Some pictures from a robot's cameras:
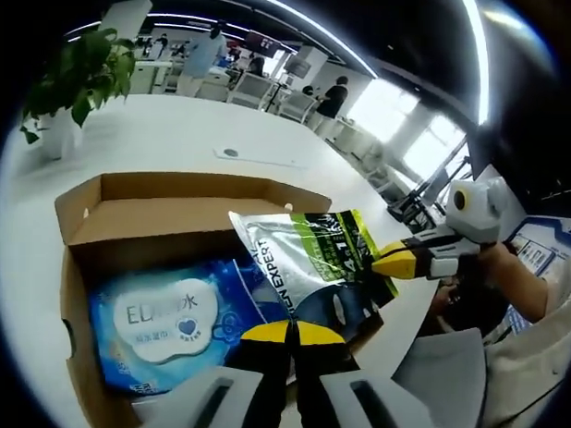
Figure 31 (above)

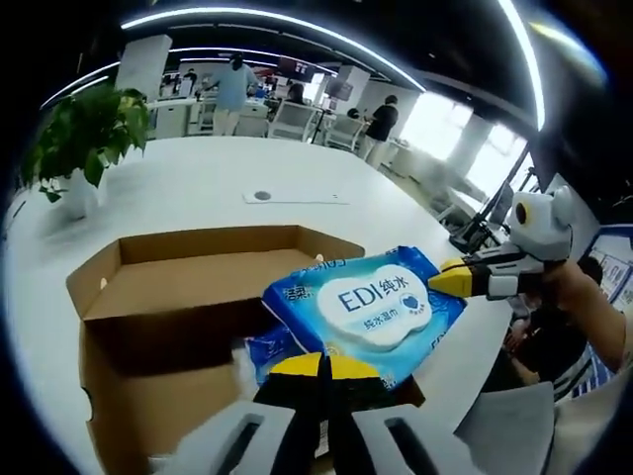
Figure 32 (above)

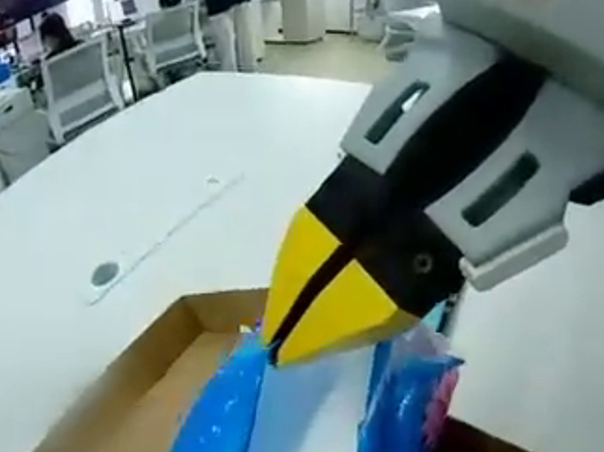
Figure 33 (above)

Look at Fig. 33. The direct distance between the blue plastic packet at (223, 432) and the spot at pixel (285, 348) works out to 37 millimetres.
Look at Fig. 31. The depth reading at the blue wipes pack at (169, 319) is 132 millimetres.
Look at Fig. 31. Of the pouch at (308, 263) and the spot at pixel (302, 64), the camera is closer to the pouch at (308, 263).
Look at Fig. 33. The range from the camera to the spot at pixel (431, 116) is 111 millimetres.
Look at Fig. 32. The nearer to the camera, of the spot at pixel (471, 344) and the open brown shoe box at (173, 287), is the open brown shoe box at (173, 287).
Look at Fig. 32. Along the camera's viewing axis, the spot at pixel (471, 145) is 3059 millimetres out.
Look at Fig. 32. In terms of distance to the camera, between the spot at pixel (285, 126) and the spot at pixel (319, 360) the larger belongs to the spot at pixel (285, 126).
